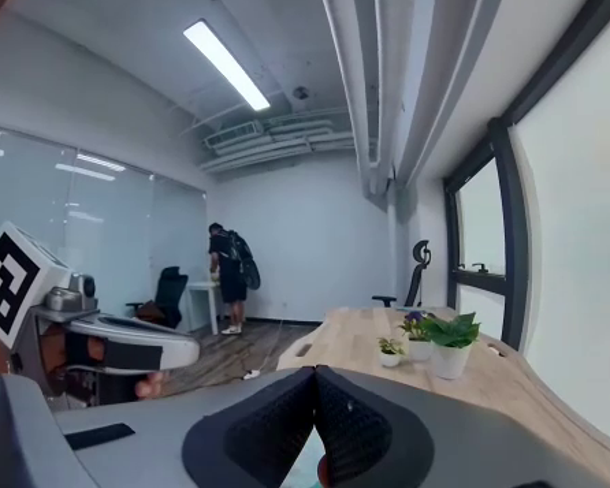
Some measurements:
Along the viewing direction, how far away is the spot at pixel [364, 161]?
The depth is 197.6 centimeters.

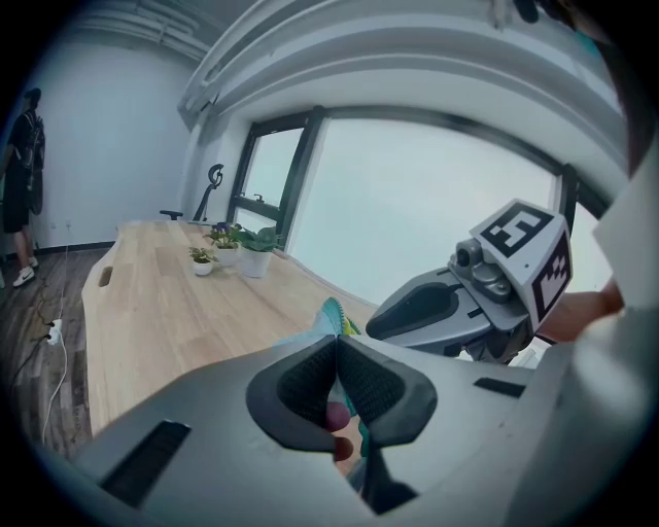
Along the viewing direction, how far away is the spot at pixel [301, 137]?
The depth is 98.6 centimeters.

